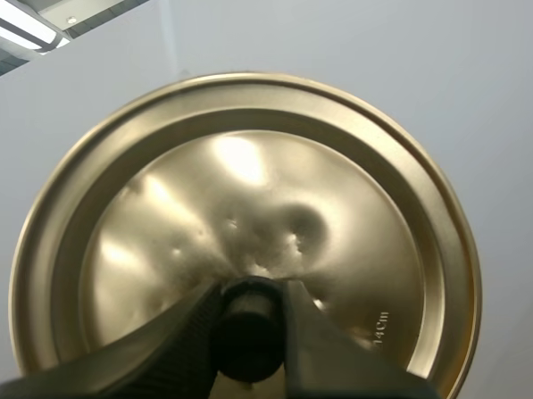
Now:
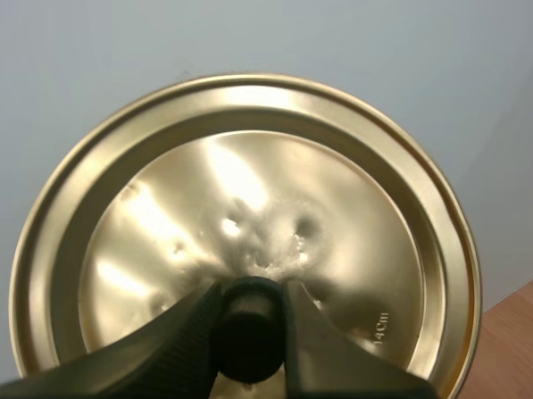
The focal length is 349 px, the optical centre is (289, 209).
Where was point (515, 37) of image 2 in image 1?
out of view
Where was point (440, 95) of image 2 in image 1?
[492, 239]
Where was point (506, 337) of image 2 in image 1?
out of view
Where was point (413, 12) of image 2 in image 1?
[464, 179]
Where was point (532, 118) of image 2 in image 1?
out of view
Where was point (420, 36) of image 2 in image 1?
[471, 195]
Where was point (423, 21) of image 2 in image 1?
[472, 185]
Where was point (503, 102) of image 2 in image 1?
out of view
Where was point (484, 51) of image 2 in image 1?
[529, 205]
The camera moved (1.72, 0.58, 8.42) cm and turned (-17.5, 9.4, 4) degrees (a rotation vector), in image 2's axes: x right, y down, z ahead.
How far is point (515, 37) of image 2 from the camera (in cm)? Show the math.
Same point in image 1: out of view, so can't triangulate
Depth ≈ 33.5 cm
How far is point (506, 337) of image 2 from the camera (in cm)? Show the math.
Same point in image 1: out of view, so can't triangulate
Depth ≈ 53.8 cm
